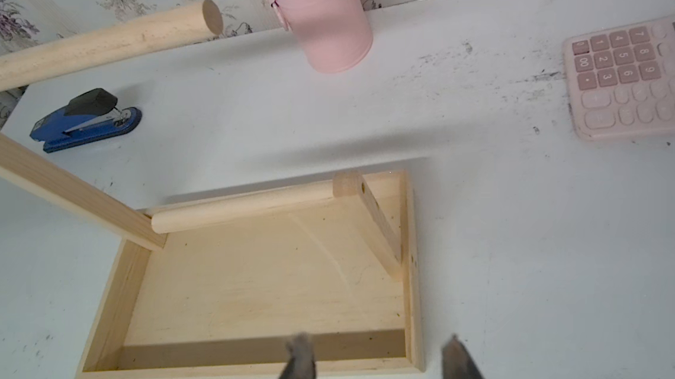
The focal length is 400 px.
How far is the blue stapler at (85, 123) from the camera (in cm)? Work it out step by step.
Actual size ≈ 6.4 cm
Opposite edges: (78, 95), (90, 142)
Size in the image = √((90 - 78)² + (142 - 95)²) = 49 px
Depth = focal length × actual size / size in the image = 400 × 6.4 / 49 = 52.2 cm
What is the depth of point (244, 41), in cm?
59.8
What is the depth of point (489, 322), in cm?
31.4
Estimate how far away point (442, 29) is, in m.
0.497
